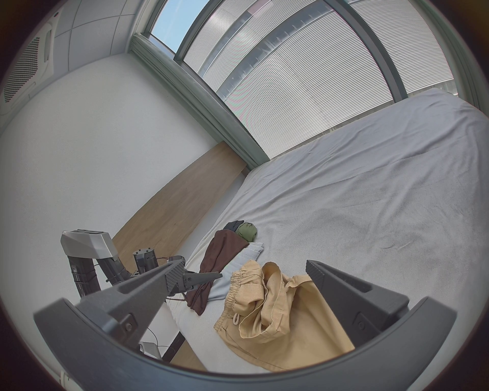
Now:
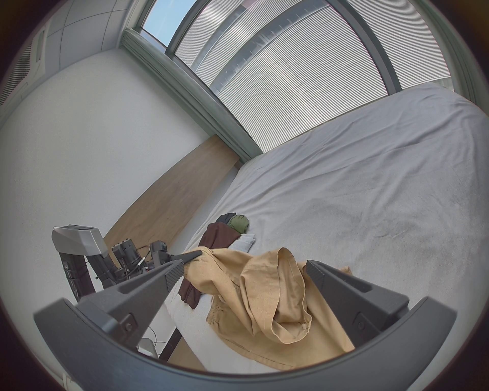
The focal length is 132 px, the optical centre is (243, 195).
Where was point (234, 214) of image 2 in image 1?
[242, 222]
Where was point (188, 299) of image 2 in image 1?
[194, 305]
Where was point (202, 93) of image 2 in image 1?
[210, 100]
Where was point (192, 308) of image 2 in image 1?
[199, 314]
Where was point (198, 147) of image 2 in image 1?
[206, 154]
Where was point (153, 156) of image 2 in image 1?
[162, 162]
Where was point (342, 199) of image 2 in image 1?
[350, 210]
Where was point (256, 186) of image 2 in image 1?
[264, 194]
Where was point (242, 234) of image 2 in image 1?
[250, 243]
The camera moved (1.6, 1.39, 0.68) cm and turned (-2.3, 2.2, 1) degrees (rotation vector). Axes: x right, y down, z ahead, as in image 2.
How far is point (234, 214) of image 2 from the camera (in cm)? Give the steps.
Same point in image 1: (242, 222)
Lens distortion: small
With the camera's turn undone = (242, 222) rotated by (2.3, -2.2, -1) degrees = (237, 217)
Shift in x = 237 - 234 = 3 px, too small to triangulate
Depth by eye ≈ 68.1 cm
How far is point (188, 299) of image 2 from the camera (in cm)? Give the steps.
Same point in image 1: (194, 305)
Lens distortion: too large to triangulate
Depth by eye ≈ 41.6 cm
